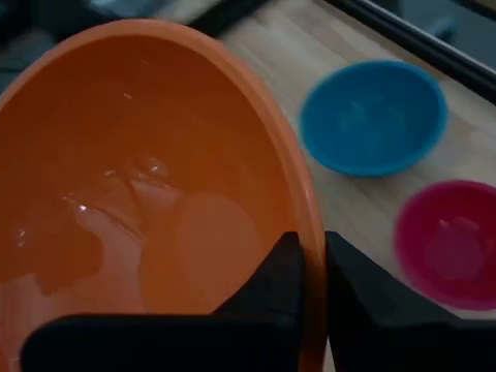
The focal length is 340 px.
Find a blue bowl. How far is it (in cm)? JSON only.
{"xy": [374, 109], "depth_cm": 42.4}
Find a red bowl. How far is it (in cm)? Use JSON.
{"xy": [469, 242], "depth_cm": 32.3}
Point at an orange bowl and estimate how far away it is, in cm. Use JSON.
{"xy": [131, 191], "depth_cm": 18.5}
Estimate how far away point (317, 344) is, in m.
0.087
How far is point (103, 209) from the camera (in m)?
0.187
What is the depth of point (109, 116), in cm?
17.3
